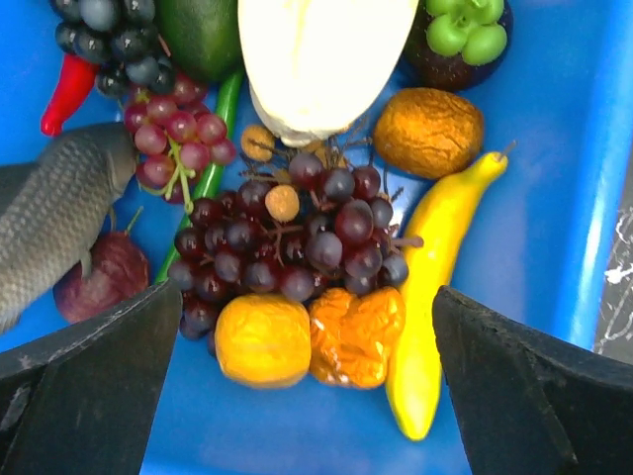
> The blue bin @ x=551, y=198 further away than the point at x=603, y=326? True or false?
False.
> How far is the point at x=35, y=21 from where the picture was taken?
~8.6 inches.
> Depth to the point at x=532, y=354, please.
~3.4 inches.
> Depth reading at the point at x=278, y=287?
~9.7 inches.
